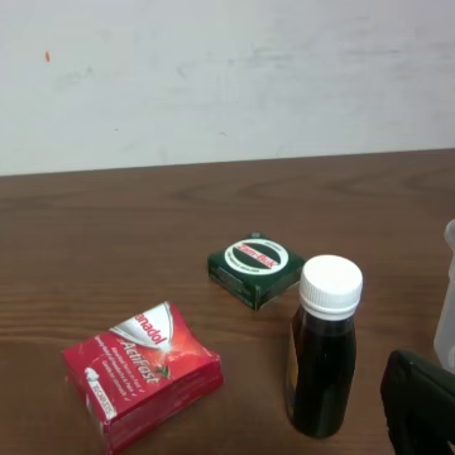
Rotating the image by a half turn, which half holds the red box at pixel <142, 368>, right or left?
Right
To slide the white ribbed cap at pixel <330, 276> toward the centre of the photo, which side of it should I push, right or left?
Right
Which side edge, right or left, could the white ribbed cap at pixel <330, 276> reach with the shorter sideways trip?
Right
